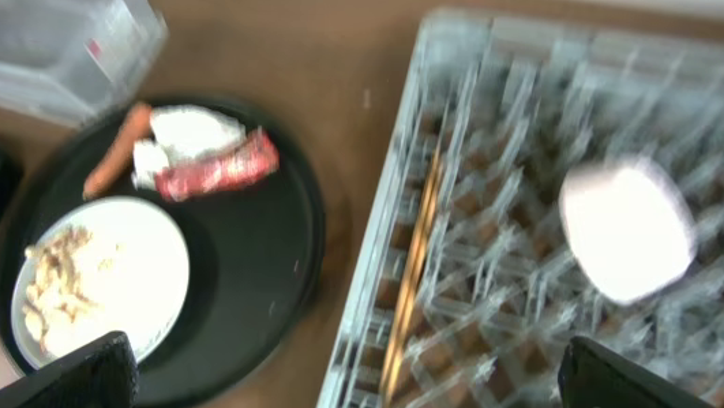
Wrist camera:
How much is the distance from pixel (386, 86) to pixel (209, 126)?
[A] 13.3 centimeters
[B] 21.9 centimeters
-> B
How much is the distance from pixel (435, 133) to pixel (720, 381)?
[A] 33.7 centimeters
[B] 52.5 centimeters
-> A
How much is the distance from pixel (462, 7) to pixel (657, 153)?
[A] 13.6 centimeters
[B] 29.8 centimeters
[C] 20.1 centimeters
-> B
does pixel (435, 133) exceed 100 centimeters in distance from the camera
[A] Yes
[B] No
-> B
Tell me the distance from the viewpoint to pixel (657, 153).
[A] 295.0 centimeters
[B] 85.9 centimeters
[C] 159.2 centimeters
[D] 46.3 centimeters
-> D
